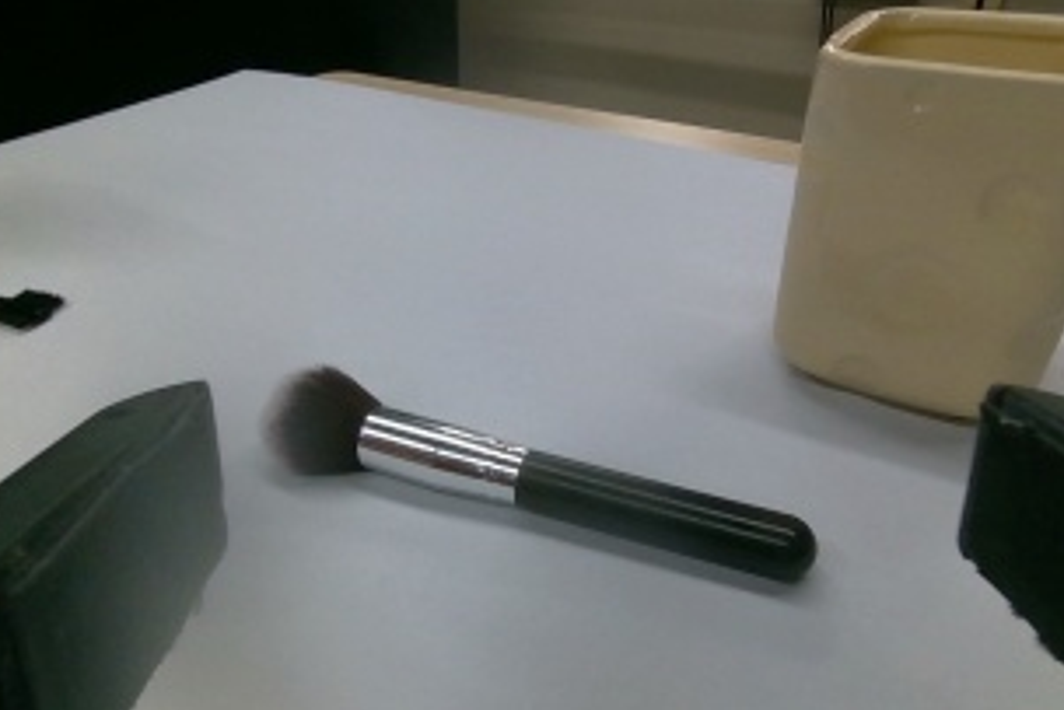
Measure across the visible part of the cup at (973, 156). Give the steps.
Physical span ~ 13.0 cm
Edge pixels: (923, 407), (1002, 16)
Apparent span = sqrt((1002 - 923)**2 + (407 - 16)**2) = 399 px
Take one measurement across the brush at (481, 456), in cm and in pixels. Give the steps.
Physical span ~ 15.6 cm
Edge pixels: (269, 409), (809, 530)
Apparent span = sqrt((809 - 269)**2 + (530 - 409)**2) = 553 px
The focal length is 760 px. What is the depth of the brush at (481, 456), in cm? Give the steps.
Distance from the camera = focal length * physical span / apparent span = 760 * 15.6 / 553 = 21.4 cm
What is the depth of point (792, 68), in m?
1.43
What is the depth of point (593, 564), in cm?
20.3
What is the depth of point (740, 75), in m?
1.49
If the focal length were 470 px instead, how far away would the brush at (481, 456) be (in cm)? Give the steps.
Distance from the camera = focal length * physical span / apparent span = 470 * 15.6 / 553 = 13.3 cm
